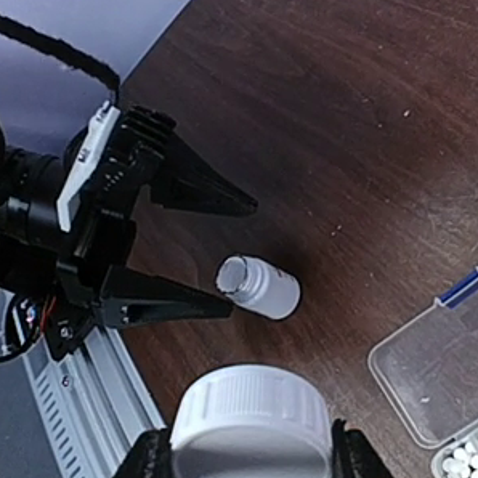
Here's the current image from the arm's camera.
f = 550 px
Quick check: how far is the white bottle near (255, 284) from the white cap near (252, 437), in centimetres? 25.1
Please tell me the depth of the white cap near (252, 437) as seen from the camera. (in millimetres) 79
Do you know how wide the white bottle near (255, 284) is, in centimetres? 3.1
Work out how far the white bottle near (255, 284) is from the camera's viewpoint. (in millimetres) 328
